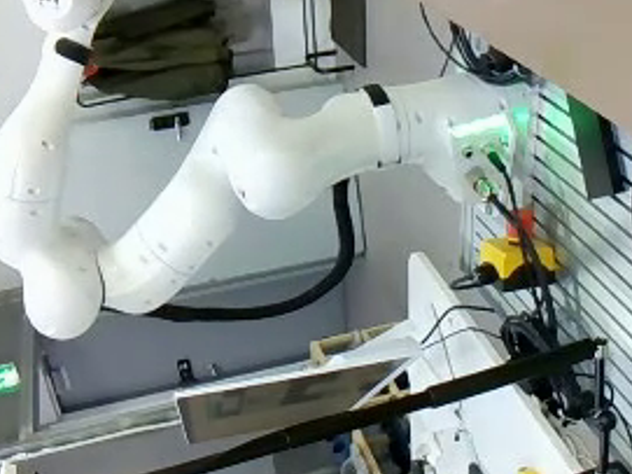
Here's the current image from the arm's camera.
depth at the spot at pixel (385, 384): 46.7 inches.
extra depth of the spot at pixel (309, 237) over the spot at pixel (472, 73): 140.3 inches.
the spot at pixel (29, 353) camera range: 173.8 inches.
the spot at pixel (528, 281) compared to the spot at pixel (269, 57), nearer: The spot at pixel (528, 281).
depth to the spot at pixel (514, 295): 46.0 inches.
